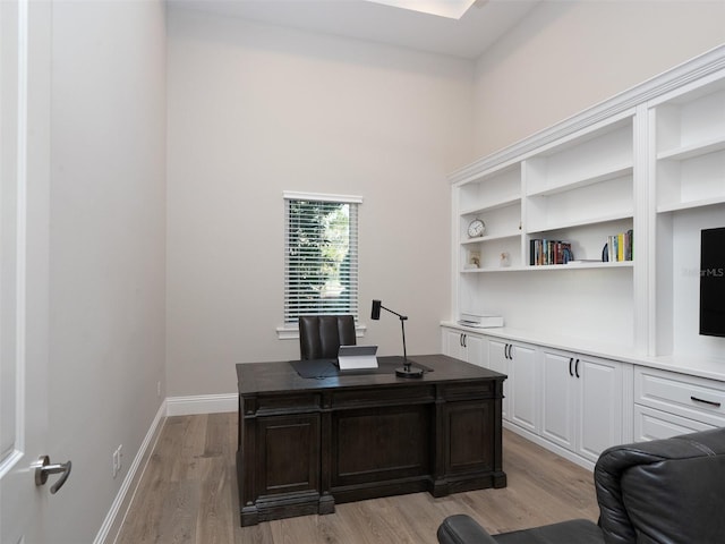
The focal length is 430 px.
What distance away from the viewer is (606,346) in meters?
3.46

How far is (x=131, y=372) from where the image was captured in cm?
287

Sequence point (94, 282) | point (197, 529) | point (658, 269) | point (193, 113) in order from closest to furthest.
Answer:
point (94, 282) < point (197, 529) < point (658, 269) < point (193, 113)

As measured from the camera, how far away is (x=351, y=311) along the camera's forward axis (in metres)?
5.11

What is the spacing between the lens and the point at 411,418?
2.94m

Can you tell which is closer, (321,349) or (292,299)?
(321,349)

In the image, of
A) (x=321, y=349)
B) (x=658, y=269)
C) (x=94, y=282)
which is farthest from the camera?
(x=321, y=349)

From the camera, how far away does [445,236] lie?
5500mm

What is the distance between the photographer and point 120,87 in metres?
2.51

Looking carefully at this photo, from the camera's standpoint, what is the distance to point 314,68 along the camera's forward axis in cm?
500

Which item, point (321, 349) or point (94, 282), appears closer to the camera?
point (94, 282)

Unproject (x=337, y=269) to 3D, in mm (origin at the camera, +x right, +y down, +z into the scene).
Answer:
(-297, -33, 5059)

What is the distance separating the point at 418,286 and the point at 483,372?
2.33 metres

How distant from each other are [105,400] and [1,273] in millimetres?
1694

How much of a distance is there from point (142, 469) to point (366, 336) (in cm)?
269

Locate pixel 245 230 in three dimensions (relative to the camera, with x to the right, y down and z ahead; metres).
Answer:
(-1.28, -0.45, 4.74)

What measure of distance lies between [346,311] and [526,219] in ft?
7.25

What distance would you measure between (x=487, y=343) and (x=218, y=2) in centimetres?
448

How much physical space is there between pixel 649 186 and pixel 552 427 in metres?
2.03

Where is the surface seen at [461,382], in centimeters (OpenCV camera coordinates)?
(67, 75, 294)

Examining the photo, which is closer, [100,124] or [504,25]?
[100,124]

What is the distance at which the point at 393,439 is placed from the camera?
114 inches

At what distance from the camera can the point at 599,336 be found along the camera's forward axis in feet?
12.1
